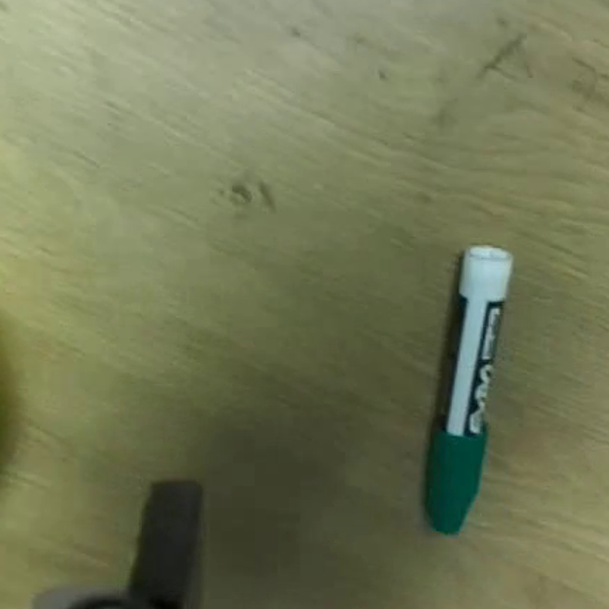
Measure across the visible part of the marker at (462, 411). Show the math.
Actual size ≈ 12.6 cm
Opposite edges: (444, 533), (488, 247)
Size in the image = √((488 − 444)² + (533 − 247)²) = 289 px
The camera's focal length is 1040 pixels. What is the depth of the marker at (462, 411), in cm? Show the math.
Depth = focal length × actual size ÷ size in the image = 1040 × 12.6 ÷ 289 = 45.3 cm
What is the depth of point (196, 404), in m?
0.446
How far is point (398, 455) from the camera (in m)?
0.455
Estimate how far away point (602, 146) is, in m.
0.393
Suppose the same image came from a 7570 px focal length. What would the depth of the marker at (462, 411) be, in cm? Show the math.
Depth = focal length × actual size ÷ size in the image = 7570 × 12.6 ÷ 289 = 330.0 cm
